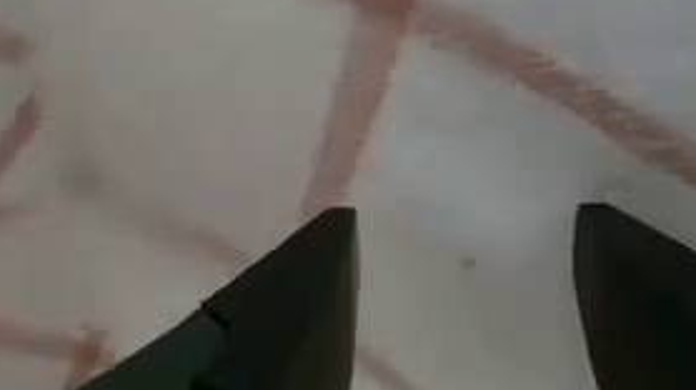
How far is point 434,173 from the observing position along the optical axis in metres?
0.134

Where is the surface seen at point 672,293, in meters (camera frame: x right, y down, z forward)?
(0.032, 0.010, 0.078)

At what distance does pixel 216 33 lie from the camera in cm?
14.6

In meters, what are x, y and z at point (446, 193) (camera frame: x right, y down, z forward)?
(0.016, 0.000, 0.134)

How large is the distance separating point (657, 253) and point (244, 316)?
46 millimetres

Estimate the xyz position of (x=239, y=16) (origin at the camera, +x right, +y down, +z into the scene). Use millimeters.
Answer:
(-19, -32, 142)

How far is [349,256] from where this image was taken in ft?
0.302

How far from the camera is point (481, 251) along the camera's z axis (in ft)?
0.438

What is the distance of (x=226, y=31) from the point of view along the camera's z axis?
0.145 meters

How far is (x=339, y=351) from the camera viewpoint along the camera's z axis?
3.56 inches

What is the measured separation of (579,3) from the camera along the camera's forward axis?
0.368 feet

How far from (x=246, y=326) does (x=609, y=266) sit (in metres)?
0.043

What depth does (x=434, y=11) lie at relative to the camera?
124 mm

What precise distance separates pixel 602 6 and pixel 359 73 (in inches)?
1.66

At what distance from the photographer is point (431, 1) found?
0.124 metres

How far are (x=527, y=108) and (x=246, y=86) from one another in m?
0.052

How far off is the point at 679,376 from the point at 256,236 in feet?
0.313

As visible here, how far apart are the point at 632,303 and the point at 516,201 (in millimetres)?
44
